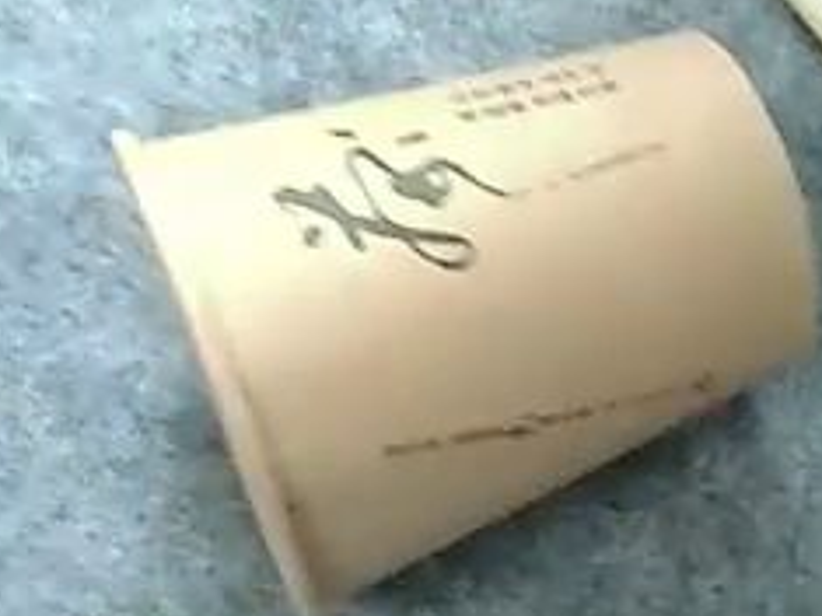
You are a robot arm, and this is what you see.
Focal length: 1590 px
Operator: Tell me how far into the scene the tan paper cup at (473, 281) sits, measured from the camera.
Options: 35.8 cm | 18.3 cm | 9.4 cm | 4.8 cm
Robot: 18.3 cm
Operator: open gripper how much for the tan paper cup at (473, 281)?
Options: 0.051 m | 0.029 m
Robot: 0.051 m
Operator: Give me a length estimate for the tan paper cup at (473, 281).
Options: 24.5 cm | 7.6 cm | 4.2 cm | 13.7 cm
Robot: 7.6 cm
